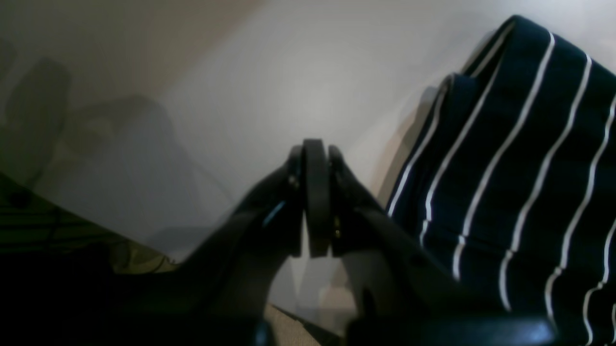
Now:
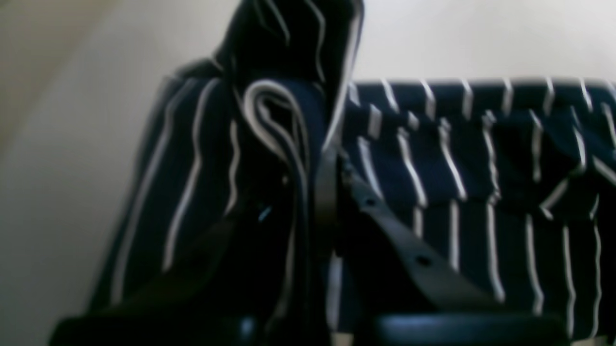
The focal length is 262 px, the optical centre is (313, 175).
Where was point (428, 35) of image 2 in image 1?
out of view
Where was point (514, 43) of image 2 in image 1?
out of view
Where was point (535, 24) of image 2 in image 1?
out of view
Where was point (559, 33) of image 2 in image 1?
out of view
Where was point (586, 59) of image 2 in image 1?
out of view
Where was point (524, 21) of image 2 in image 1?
out of view
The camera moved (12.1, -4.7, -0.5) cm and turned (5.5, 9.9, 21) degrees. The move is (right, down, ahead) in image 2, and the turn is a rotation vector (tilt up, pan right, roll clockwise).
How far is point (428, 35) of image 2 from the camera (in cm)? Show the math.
Match in image 1: out of view, so can't triangulate
Depth ≈ 20.8 cm
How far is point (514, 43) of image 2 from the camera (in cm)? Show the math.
Match in image 1: out of view, so can't triangulate
Depth ≈ 20.4 cm
